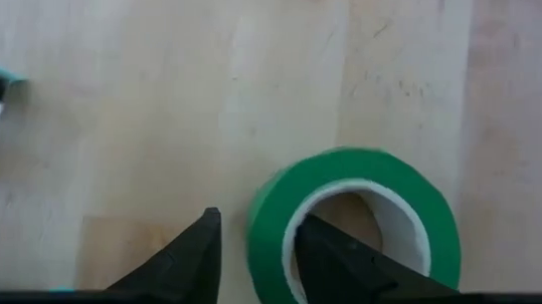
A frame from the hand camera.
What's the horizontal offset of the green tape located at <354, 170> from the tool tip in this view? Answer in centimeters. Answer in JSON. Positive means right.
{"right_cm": 2.9}
